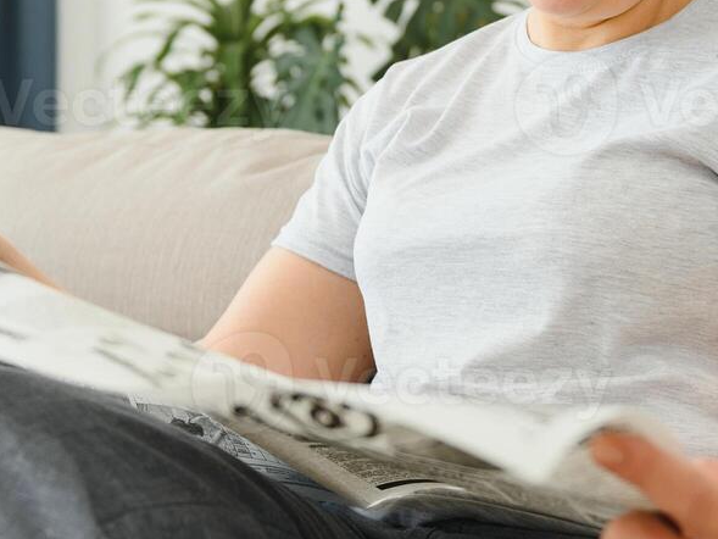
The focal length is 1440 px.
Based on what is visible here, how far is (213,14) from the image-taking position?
9.96 feet

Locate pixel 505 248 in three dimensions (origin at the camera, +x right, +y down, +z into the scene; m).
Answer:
(0.10, -0.01, 0.98)

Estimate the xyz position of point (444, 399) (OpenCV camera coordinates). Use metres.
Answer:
(0.03, 0.05, 0.58)

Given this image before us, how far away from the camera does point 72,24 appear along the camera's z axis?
12.5ft

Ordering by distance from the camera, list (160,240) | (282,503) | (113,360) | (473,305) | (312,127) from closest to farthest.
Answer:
1. (113,360)
2. (282,503)
3. (473,305)
4. (160,240)
5. (312,127)

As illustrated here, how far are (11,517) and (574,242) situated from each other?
426mm

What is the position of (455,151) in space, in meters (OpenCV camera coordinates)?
(0.07, -0.09, 1.08)

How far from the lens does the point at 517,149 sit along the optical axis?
103cm

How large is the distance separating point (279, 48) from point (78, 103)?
67 cm

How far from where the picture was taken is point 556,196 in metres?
0.96

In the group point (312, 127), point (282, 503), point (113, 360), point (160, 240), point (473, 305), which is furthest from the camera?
point (312, 127)

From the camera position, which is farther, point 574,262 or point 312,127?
point 312,127

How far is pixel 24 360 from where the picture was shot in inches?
23.4

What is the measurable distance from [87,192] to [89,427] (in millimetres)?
926

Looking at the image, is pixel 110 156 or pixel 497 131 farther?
pixel 110 156

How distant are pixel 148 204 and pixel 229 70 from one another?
1492 millimetres

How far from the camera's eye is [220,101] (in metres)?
3.08

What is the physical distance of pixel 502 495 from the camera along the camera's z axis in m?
0.80

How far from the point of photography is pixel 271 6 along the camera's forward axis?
3.02 metres

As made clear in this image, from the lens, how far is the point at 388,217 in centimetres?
106

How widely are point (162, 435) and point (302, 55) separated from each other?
2.20 meters

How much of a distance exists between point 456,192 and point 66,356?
0.48 metres

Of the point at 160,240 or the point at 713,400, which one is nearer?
the point at 713,400
